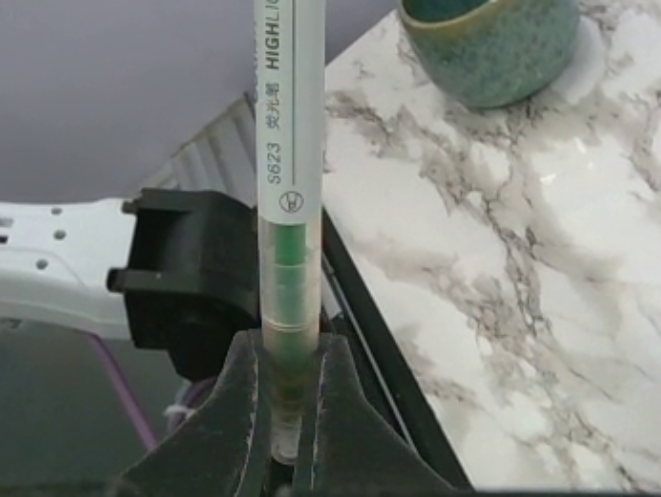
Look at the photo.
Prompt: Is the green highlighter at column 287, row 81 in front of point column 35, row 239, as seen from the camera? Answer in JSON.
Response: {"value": true}

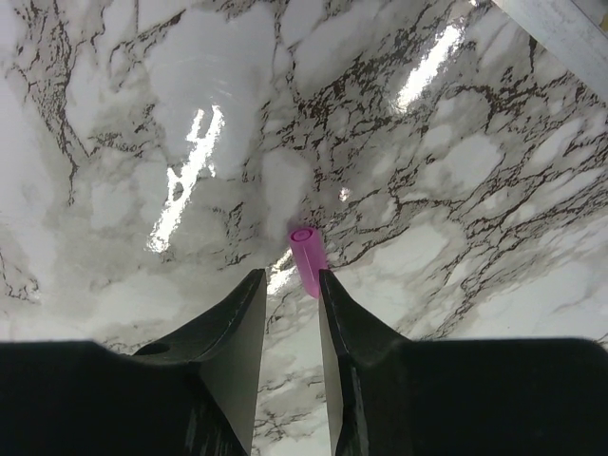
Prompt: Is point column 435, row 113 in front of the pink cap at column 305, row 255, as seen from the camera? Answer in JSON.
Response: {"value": true}

